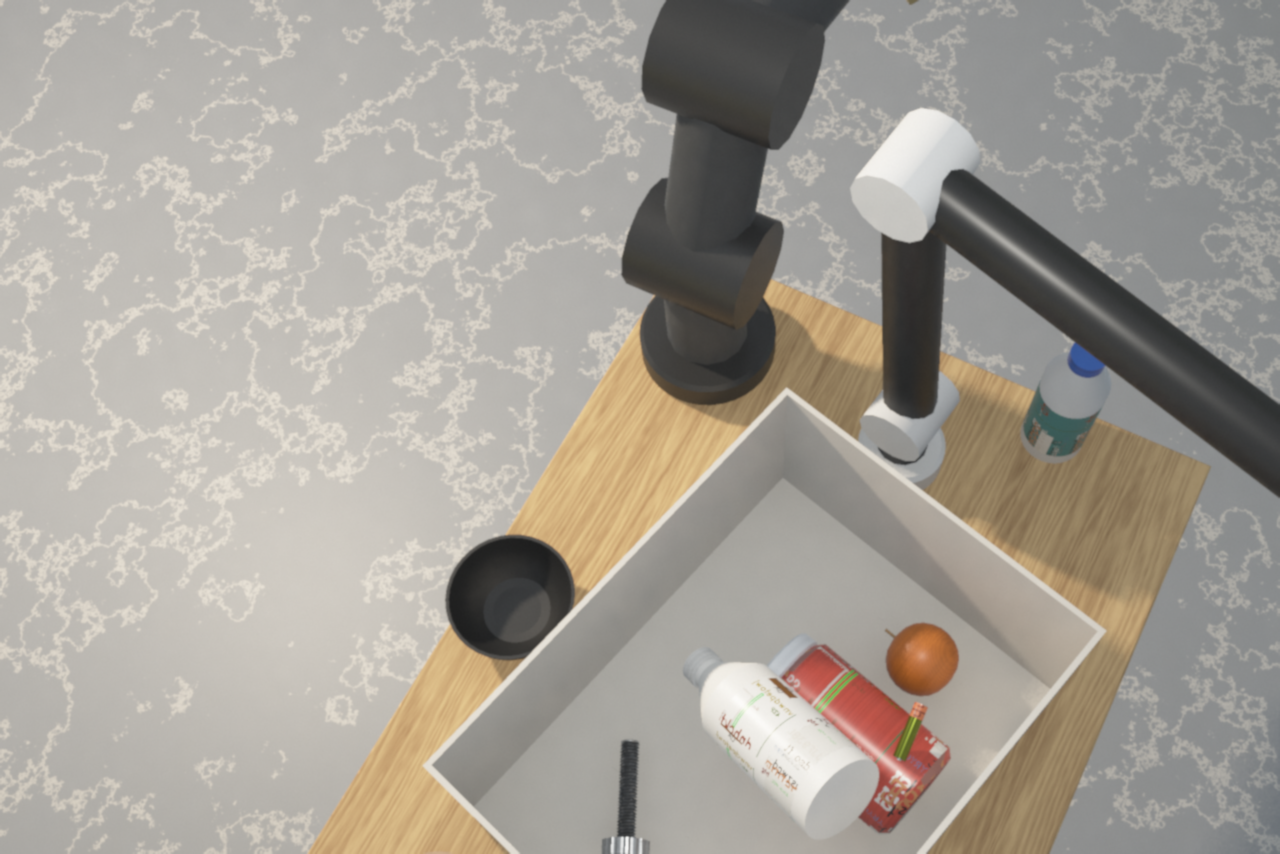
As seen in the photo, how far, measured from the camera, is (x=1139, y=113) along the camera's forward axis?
224.1 centimetres

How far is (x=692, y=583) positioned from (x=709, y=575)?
0.017 m

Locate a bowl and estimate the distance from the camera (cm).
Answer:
(509,596), 120.9 cm

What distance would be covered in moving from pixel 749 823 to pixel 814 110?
1465 mm

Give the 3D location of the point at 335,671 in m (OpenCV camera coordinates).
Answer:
(-0.428, 0.344, 1.937)

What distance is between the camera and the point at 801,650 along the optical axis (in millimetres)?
1090

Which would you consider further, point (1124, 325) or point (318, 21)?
point (318, 21)

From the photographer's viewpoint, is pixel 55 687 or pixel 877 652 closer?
pixel 877 652

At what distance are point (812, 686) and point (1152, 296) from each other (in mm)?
1279

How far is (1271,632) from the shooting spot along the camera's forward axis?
6.118ft

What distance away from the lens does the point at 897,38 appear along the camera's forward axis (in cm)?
234.3

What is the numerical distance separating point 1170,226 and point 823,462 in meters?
1.260

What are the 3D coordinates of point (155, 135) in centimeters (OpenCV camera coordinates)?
(-83.3, -50.1, 236.9)

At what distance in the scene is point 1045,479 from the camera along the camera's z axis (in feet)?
4.016

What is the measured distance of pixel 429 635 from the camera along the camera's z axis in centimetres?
194.9

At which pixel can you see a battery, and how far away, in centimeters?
(910, 731), 103.4 centimeters

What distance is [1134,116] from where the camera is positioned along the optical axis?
2.240m

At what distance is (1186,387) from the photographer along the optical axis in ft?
2.726

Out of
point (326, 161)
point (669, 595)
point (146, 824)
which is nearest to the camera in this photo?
point (669, 595)
